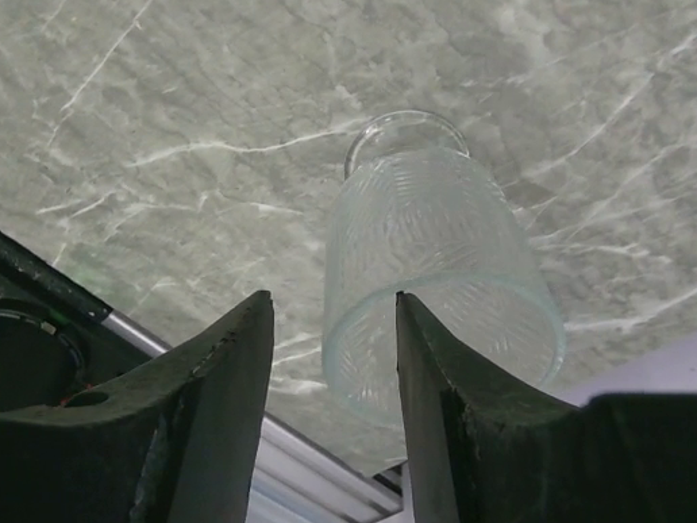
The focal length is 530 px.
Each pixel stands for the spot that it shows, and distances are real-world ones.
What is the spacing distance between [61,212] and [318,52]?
14.6cm

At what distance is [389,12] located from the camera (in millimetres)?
197

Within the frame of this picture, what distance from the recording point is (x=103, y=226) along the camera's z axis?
10.13 inches

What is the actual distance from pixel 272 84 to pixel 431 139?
72 millimetres

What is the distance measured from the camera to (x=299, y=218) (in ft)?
0.838

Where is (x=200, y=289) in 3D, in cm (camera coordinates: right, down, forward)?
(-7.8, 1.5, 28.3)

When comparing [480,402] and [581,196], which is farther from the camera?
[581,196]

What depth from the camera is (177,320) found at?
298 millimetres

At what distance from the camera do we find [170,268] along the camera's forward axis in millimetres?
274

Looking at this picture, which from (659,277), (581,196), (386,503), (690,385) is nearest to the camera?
(581,196)

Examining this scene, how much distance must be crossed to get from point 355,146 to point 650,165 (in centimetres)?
13.5

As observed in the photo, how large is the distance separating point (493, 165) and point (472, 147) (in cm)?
1.4

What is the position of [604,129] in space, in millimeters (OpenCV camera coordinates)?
(112, -58, 227)

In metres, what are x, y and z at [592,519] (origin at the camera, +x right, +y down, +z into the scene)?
(0.015, 0.016, 0.033)

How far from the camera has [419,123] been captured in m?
0.225

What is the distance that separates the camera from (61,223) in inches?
10.08

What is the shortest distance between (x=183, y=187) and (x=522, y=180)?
6.15 inches

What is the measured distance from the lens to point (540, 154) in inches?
9.24

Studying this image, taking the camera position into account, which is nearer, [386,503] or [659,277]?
[659,277]

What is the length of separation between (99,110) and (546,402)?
0.213 m

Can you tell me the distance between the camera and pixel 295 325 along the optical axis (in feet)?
0.984

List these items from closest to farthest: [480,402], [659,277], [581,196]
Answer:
[480,402] → [581,196] → [659,277]

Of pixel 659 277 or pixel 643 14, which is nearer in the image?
pixel 643 14
